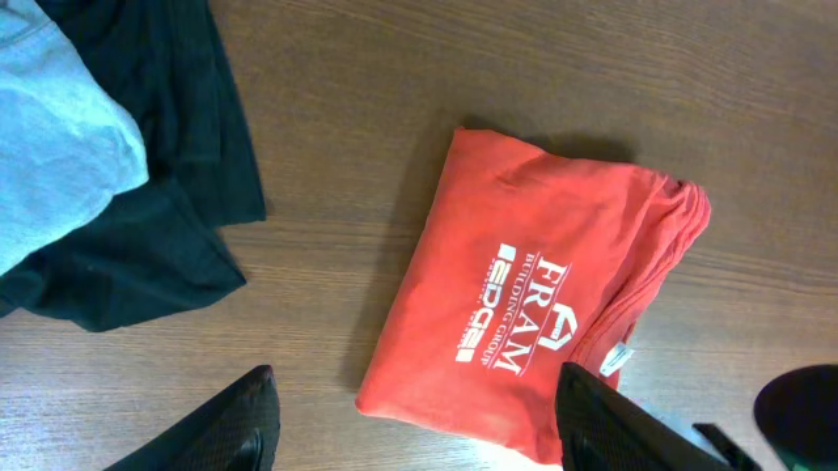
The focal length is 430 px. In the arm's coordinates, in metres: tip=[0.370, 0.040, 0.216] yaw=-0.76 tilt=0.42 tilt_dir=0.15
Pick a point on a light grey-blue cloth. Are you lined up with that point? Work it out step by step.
Light grey-blue cloth: at (54, 106)
Where the gripper would land: (335, 243)
Offset right in the image: about -0.133 m
Offset up in the image: about 0.079 m
Image right, in the arm's axes = (cos(yaw), sin(yaw)) = (cos(-0.76), sin(-0.76)) = (0.725, -0.689)
Image up, in the arm's axes = (-sin(yaw), cos(yaw)) = (0.689, 0.725)
Move = offset right * image right + offset up * image up = -0.133 * (0.725, -0.689) + 0.079 * (0.689, 0.725) = (-0.042, 0.149) m
Target = tip + move = (0.370, 0.040) + (-0.042, 0.149) = (0.328, 0.189) m
Distance to move = sqrt((-0.042)^2 + 0.149^2) = 0.155 m
Lined up (within 0.02 m)? 0.155 >= 0.02, so no
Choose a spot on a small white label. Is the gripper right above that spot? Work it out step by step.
Small white label: at (617, 356)
Where the gripper would land: (335, 243)
Offset right in the image: about 0.233 m
Offset up in the image: about -0.100 m
Image right, in the arm's axes = (cos(yaw), sin(yaw)) = (cos(-0.76), sin(-0.76)) = (0.725, -0.689)
Image up, in the arm's axes = (-sin(yaw), cos(yaw)) = (0.689, 0.725)
Move = offset right * image right + offset up * image up = 0.233 * (0.725, -0.689) + (-0.100) * (0.689, 0.725) = (0.100, -0.233) m
Target = tip + move = (0.370, 0.040) + (0.100, -0.233) = (0.470, -0.193) m
Distance to move = sqrt(0.100^2 + (-0.233)^2) = 0.254 m
Lined up (within 0.02 m)? 0.254 >= 0.02, so no
